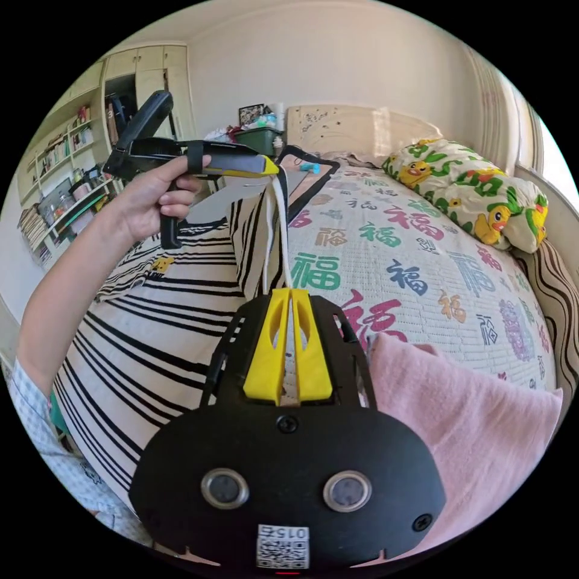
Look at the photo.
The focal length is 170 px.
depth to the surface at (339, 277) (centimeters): 29.6
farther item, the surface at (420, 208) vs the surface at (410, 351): surface at (420, 208)
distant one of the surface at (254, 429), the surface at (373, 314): surface at (373, 314)
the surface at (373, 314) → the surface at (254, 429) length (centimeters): 24.0
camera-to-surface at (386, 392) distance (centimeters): 8.6
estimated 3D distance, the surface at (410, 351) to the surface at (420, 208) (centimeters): 74.4
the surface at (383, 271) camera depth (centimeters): 29.2
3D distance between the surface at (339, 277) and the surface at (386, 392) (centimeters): 23.2
